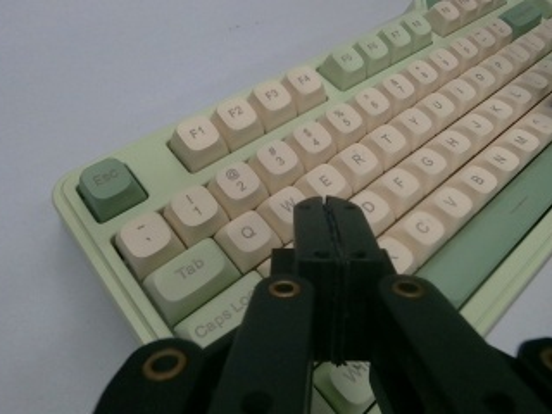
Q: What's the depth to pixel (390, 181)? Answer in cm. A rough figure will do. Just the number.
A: 15
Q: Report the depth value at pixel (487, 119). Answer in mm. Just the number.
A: 177
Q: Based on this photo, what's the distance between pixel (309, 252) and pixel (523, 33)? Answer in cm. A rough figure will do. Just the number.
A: 24
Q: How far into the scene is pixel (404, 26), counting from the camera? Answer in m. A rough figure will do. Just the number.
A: 0.20
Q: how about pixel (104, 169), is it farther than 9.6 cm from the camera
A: Yes.
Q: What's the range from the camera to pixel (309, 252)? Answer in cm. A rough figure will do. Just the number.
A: 8
